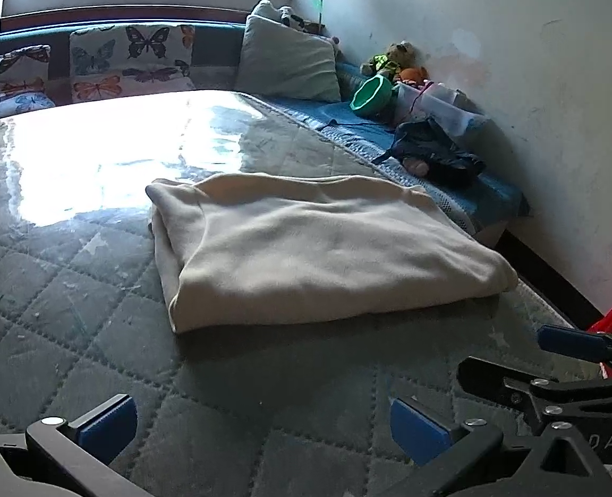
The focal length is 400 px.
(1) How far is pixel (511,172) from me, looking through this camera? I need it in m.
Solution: 1.76 m
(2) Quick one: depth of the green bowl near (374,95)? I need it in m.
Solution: 1.89 m
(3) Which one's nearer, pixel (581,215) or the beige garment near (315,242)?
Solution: The beige garment near (315,242)
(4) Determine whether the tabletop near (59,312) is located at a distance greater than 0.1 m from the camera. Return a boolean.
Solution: True
